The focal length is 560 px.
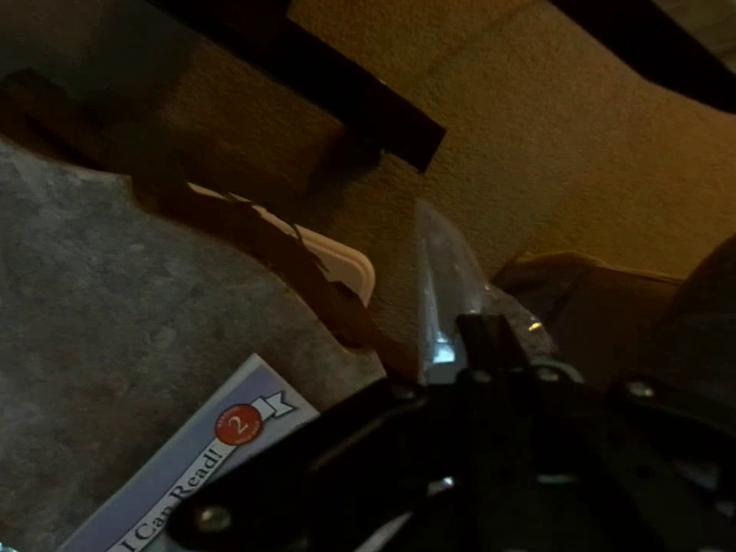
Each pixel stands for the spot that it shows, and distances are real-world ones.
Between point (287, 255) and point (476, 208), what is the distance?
52.0 centimetres

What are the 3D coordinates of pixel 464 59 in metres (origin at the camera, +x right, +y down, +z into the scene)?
(0.155, -0.346, 0.896)

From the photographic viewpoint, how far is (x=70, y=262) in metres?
0.324

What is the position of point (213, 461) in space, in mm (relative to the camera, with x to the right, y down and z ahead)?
(-88, 106, 324)

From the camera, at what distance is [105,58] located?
0.848 meters

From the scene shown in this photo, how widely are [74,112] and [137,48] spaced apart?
0.416 meters

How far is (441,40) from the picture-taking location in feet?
2.897

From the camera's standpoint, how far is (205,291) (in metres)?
0.344

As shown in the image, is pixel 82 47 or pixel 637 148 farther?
pixel 637 148

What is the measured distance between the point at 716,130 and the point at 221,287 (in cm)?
103.2

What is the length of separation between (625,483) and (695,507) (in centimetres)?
1.0

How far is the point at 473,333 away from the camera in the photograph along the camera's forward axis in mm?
154

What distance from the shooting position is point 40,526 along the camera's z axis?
32.7 cm

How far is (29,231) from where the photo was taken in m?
0.318

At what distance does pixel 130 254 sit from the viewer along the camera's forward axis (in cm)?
33.2

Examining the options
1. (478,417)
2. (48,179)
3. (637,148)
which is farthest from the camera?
(637,148)
